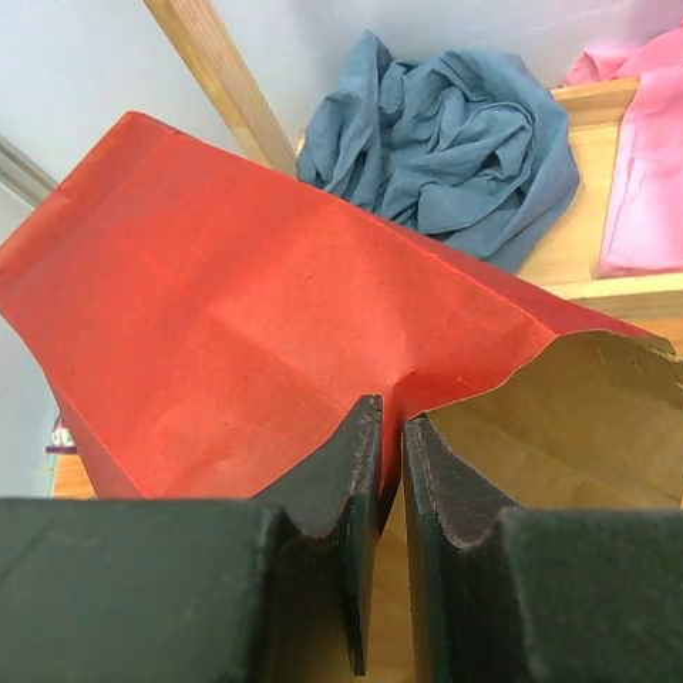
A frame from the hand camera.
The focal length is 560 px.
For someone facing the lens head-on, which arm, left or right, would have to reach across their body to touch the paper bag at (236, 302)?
left
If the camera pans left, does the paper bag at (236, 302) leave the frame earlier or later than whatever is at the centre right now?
later
